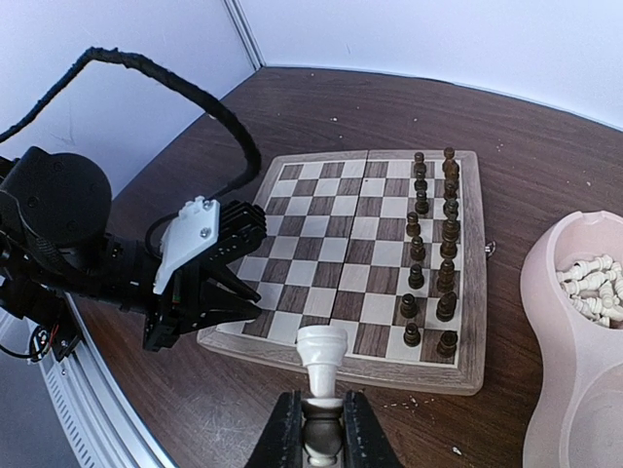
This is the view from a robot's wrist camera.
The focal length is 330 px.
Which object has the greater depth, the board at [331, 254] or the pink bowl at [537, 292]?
the board
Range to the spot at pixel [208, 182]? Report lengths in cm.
about 53.7 cm
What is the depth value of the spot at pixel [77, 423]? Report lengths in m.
about 0.315 m
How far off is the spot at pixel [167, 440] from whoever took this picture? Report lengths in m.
about 0.286 m
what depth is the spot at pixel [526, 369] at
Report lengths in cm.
about 24.0 cm
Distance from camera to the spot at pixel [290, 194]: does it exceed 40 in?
no
